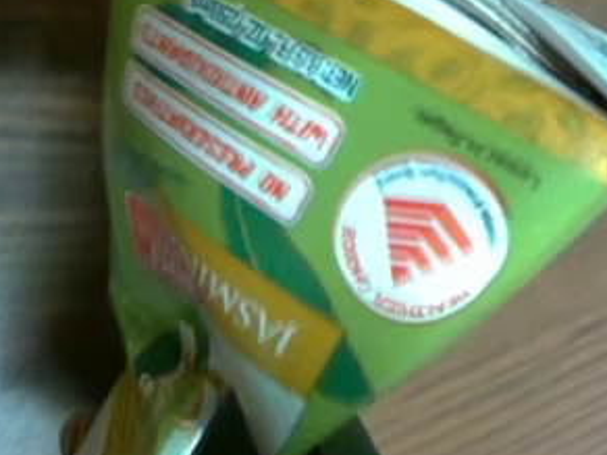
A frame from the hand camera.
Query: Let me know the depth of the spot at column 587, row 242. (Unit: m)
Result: ~0.245 meters
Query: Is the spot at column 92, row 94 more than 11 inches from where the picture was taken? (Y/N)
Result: N
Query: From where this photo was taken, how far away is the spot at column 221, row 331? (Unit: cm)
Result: ~7.7 centimeters
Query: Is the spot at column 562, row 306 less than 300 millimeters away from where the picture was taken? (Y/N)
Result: Y
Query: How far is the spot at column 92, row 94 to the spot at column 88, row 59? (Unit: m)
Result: ~0.007 meters
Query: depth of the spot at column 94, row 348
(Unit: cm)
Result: ~15.2 centimeters
